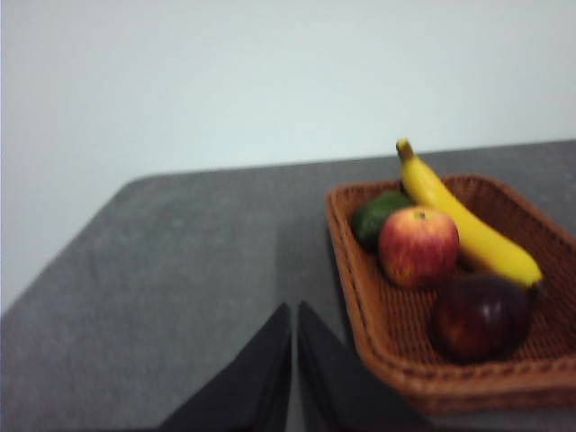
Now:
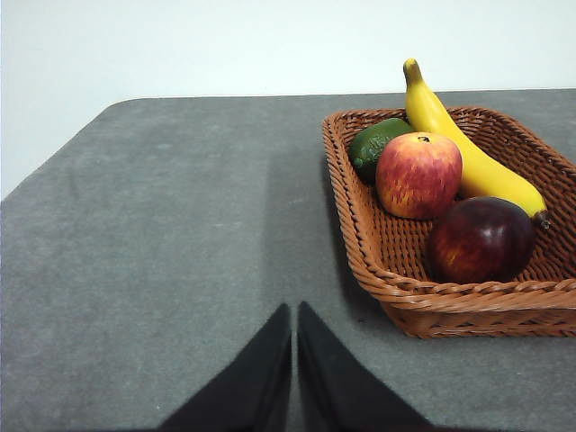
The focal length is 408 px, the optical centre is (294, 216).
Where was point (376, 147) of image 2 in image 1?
[377, 220]
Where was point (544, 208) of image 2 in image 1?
[540, 276]
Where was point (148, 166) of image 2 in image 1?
[163, 244]
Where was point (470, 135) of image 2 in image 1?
[465, 202]
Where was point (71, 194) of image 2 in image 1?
[92, 278]
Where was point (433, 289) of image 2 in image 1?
[437, 373]
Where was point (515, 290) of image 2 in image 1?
[514, 371]
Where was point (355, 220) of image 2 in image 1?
[359, 301]
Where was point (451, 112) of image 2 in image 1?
[445, 181]
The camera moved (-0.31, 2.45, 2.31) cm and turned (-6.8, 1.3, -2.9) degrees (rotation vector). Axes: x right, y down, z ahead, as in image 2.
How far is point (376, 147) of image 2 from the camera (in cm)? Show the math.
In image 1: (377, 220)
Lens distortion: small
With the camera's turn undone = (377, 220) rotated by (6.8, -1.3, 2.9) degrees = (369, 175)
Disparity in y = 175 - 147 = 28 px
Pixels from centre = 175 - 216 = -41 px
Depth = (focal length * move down - pixels from centre * move ahead) / disparity = (408 * 2.45 - (-41) * 2.31) / 28 = (999.6 - (-94.71)) / 28 = 1094.31 / 28 = 39.1 cm
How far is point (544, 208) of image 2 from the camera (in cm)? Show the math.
In image 1: (540, 276)
Lens distortion: small
With the camera's turn undone = (540, 276) rotated by (6.8, -1.3, 2.9) degrees = (523, 238)
Disparity in y = 238 - 208 = 30 px
Pixels from centre = 238 - 216 = 22 px
Depth = (focal length * move down - pixels from centre * move ahead) / disparity = (408 * 2.45 - 22 * 2.31) / 30 = (999.6 - 50.82) / 30 = 948.78 / 30 = 31.6 cm
